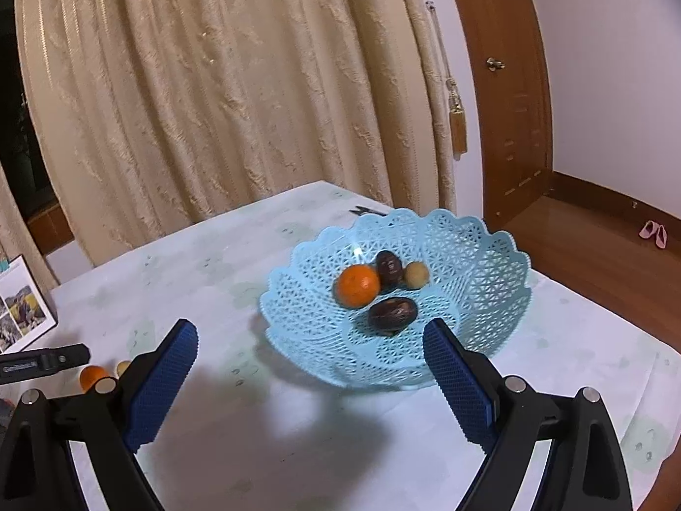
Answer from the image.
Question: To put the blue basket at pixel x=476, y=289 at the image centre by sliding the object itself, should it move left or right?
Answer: left

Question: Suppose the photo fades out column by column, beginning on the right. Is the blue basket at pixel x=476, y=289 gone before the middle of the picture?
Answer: yes

